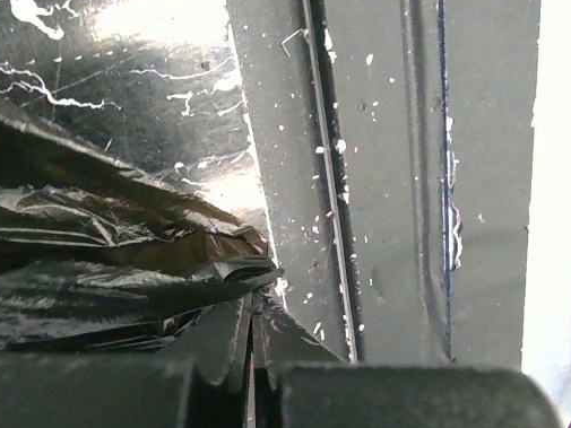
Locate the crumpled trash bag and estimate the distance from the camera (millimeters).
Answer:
[63,247], 176 millimeters

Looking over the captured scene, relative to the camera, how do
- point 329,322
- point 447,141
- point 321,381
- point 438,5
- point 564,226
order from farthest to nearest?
point 564,226 > point 329,322 > point 447,141 > point 438,5 > point 321,381

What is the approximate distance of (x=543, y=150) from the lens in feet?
0.887

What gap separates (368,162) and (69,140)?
14.6cm

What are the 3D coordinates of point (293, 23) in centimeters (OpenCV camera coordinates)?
(0.3, -9.0, 21.2)

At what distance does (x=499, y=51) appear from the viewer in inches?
9.38

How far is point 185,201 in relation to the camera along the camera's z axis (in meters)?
0.201

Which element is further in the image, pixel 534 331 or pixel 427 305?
pixel 534 331

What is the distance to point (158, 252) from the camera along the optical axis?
188mm

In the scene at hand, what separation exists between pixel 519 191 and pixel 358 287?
11.3 cm

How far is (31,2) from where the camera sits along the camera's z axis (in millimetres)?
167

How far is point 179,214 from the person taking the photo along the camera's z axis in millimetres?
198

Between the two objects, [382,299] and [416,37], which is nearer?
[416,37]

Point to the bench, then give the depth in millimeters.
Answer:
(120, 22), 180 millimeters

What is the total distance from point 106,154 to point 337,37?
119 mm

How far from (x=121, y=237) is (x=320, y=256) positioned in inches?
4.43

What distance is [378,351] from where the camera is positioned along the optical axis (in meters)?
0.281

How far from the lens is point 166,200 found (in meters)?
0.197

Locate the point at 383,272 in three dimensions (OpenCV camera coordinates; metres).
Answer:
(0.058, 0.035, 0.263)
